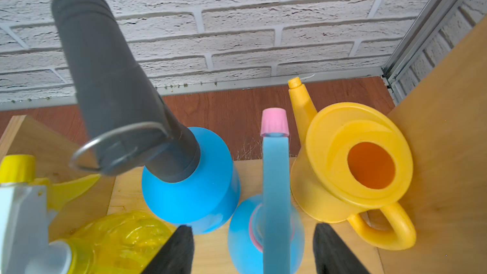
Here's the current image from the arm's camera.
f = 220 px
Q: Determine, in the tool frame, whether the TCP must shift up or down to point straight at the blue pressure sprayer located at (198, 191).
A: down
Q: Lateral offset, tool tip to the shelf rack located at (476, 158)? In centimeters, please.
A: 14.1 cm to the right
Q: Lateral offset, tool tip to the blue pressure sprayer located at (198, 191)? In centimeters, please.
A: 5.1 cm to the left
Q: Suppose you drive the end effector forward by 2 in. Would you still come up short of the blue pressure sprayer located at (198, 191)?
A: yes
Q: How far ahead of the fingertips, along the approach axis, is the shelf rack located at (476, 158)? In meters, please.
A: 0.051 m
